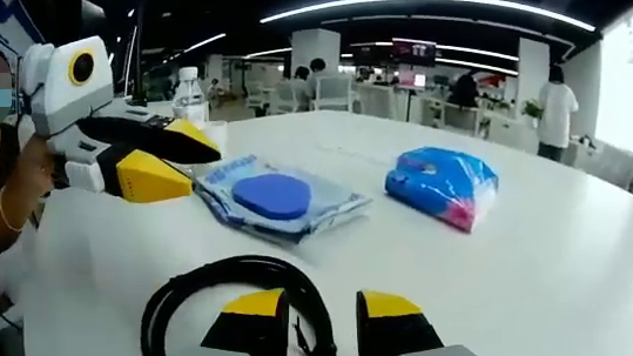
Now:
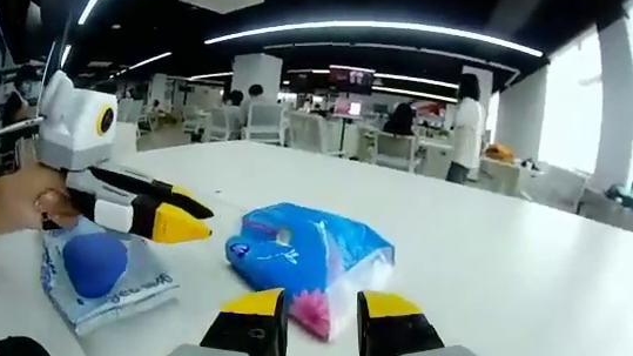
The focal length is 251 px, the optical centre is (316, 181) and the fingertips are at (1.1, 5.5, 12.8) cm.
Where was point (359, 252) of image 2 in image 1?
[481, 179]
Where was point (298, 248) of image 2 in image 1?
[444, 177]
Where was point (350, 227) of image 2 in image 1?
[474, 162]
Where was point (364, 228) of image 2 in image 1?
[481, 163]
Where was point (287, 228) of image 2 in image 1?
[432, 164]
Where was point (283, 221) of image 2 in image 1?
[429, 159]
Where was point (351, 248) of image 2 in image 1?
[478, 175]
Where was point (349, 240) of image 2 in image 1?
[475, 171]
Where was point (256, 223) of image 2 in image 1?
[410, 160]
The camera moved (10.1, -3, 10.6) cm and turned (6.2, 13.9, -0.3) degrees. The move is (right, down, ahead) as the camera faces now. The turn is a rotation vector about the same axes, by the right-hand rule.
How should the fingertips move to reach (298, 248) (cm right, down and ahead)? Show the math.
Same point in image 1: (444, 177)
Lens distortion: too large to triangulate
Depth by eye ≈ 20.4 cm
Right of the camera ≈ -1.5 cm
Down from the camera ≈ 5.6 cm
Offset = (right, down, depth) - fingertips = (-1.5, 5.6, 20.4) - (1.1, 5.5, 12.8) = (-2.6, 0.1, 7.6) cm
Would closing now pinch that exact spot? no
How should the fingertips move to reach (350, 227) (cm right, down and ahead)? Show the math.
Same point in image 1: (474, 162)
Lens distortion: too large to triangulate
Depth by eye ≈ 20.5 cm
Right of the camera = (x - centre x) · depth / focal length = (350 - 316) · 20.5 / 251 = 2.8 cm
Down from the camera = (y - centre y) · depth / focal length = (227 - 181) · 20.5 / 251 = 3.8 cm
Offset = (right, down, depth) - fingertips = (2.8, 3.8, 20.5) - (1.1, 5.5, 12.8) = (1.7, -1.7, 7.7) cm
Would closing now pinch that exact spot? no
